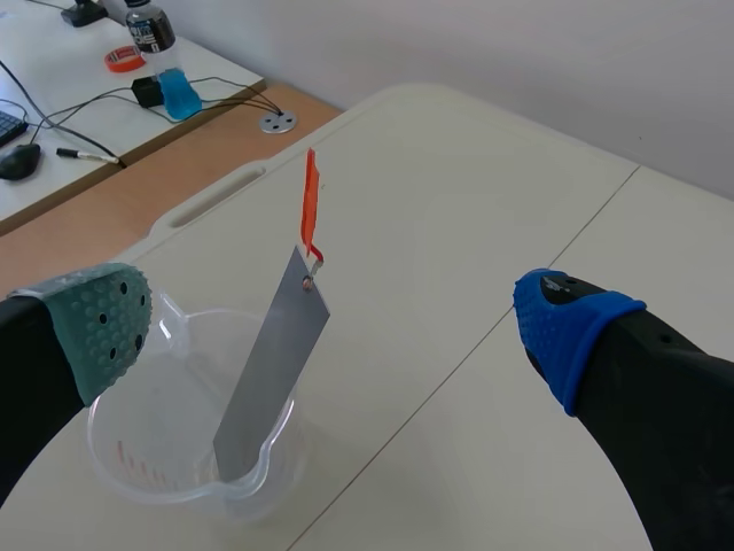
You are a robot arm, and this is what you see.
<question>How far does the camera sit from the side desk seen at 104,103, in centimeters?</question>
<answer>95.2 centimetres</answer>
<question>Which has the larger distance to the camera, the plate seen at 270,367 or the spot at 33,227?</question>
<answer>the spot at 33,227</answer>
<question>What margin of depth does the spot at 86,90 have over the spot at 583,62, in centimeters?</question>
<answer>47.7 centimetres</answer>
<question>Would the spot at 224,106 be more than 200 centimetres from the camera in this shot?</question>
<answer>no</answer>
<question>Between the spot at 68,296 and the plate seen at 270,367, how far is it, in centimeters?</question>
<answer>12.8 centimetres</answer>
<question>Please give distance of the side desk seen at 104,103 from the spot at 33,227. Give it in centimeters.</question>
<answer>35.7 centimetres</answer>
